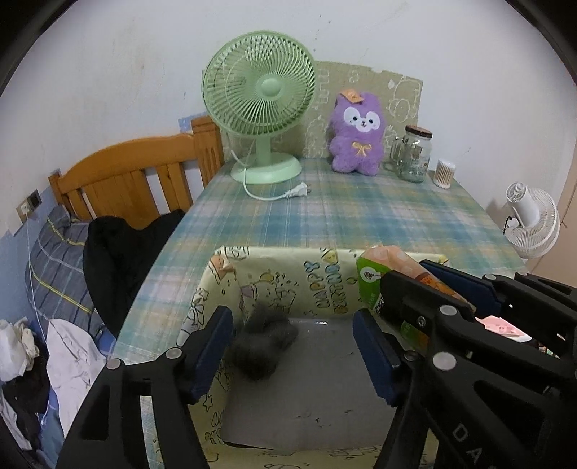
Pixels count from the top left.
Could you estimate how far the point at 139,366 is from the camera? Its depth is about 6.4 centimetres.
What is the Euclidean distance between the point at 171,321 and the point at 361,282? Looks like 21.7 centimetres.
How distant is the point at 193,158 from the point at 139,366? Somewhere around 63.5 centimetres.
